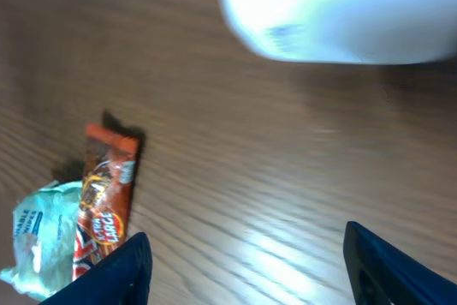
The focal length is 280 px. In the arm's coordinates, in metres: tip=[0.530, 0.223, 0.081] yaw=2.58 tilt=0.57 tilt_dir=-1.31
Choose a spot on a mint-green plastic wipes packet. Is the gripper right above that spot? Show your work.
Mint-green plastic wipes packet: pixel (47, 211)
Where the gripper would land: (298, 200)
Gap right in the image: about -0.200 m
Gap up in the image: about -0.023 m
Image right, in the arm's axes = (cos(yaw), sin(yaw)) = (cos(2.58), sin(2.58)) = (-0.846, 0.533)
Image up, in the arm's axes = (-sin(yaw), cos(yaw)) = (-0.533, -0.846)
Move = gap right * image right + gap up * image up = -0.200 * (-0.846, 0.533) + (-0.023) * (-0.533, -0.846) = (0.181, -0.087) m
Target = tip + move = (0.530, 0.223) + (0.181, -0.087) = (0.711, 0.136) m
Length of the move = sqrt(0.181^2 + (-0.087)^2) = 0.201 m
Lined up (within 0.02 m)? 0.201 >= 0.02, so no
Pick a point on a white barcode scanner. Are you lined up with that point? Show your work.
White barcode scanner: pixel (368, 30)
Where the gripper would land: (298, 200)
Gap right in the image: about 0.038 m
Gap up in the image: about 0.081 m
Image right, in the arm's axes = (cos(yaw), sin(yaw)) = (cos(2.58), sin(2.58)) = (-0.846, 0.533)
Image up, in the arm's axes = (-sin(yaw), cos(yaw)) = (-0.533, -0.846)
Move = gap right * image right + gap up * image up = 0.038 * (-0.846, 0.533) + 0.081 * (-0.533, -0.846) = (-0.075, -0.048) m
Target = tip + move = (0.530, 0.223) + (-0.075, -0.048) = (0.455, 0.175) m
Length of the move = sqrt((-0.075)^2 + (-0.048)^2) = 0.089 m
Lined up (within 0.02 m)? 0.089 >= 0.02, so no
